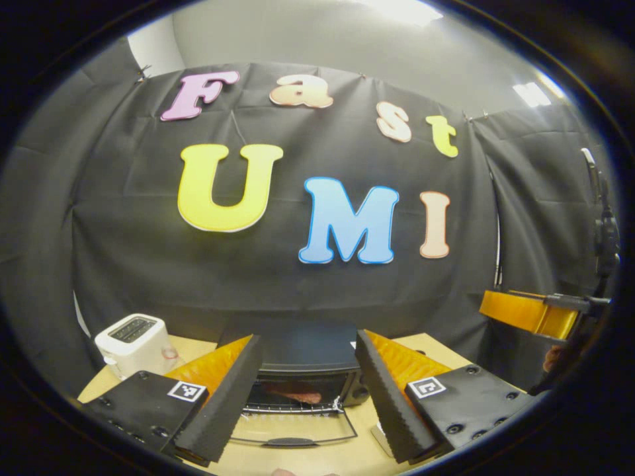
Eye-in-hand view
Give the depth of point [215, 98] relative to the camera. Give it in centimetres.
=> 58 cm.
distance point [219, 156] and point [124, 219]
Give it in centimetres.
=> 44 cm.
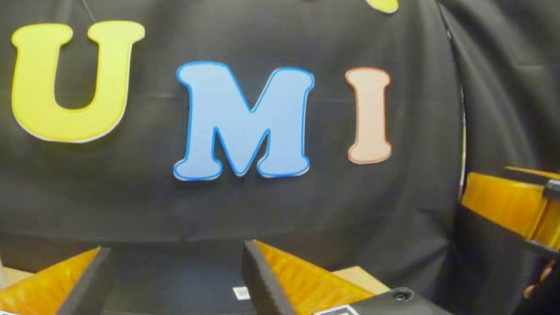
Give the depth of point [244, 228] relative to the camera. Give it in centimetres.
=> 73 cm.
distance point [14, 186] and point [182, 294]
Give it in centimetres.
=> 51 cm.
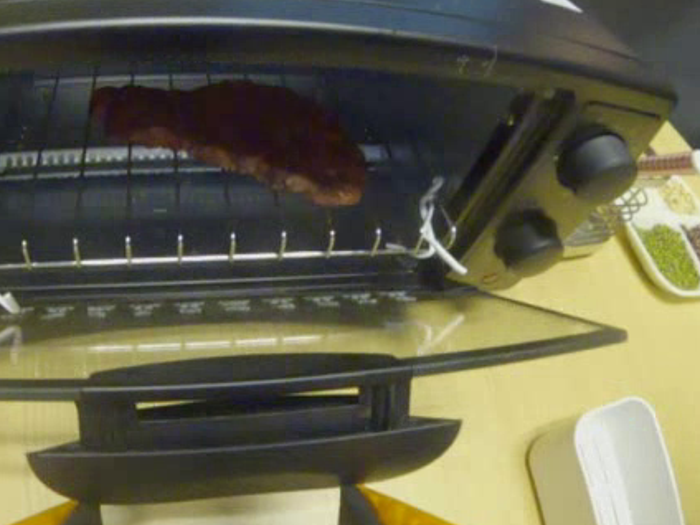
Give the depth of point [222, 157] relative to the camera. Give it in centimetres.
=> 23 cm.
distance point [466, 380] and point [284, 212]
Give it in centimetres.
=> 14 cm.
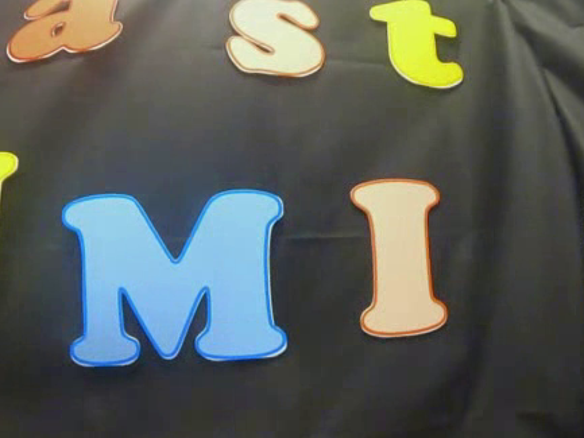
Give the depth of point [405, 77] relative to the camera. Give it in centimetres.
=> 83 cm.
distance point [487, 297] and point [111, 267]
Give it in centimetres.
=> 66 cm.
